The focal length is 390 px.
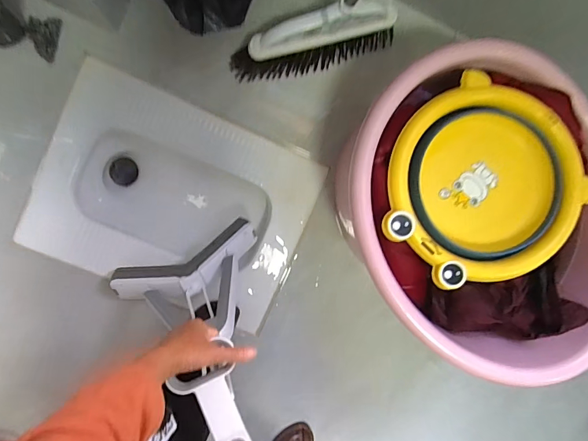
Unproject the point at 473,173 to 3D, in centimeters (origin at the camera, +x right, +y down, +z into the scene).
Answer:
(29.0, -7.6, 66.3)

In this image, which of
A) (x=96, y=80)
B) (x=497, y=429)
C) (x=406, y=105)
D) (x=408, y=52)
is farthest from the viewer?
(x=497, y=429)

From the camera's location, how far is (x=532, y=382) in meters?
0.638

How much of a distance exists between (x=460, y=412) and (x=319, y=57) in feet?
3.251

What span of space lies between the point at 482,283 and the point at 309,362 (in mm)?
504

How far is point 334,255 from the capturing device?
98.4 cm

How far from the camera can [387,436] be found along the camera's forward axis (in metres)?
1.074

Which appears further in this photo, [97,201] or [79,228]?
[97,201]

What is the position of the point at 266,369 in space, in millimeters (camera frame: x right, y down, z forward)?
(-70, 368, 968)

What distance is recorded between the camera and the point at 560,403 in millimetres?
1117

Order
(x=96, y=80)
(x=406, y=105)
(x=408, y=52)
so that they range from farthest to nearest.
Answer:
(x=408, y=52) → (x=96, y=80) → (x=406, y=105)

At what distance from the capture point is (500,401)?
1.104 m

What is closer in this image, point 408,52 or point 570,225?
point 570,225

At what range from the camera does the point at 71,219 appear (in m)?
0.869

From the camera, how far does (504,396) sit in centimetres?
110.2

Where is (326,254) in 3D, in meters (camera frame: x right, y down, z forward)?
(0.078, 0.086, 0.984)

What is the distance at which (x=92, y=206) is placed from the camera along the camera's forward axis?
94.6 cm

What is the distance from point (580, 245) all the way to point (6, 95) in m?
1.169

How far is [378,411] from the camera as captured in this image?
106.3cm

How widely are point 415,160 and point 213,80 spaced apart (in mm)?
525

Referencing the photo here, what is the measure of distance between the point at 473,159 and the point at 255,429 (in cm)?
78.1

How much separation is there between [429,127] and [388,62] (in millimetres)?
379

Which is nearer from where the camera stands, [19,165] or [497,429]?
[19,165]
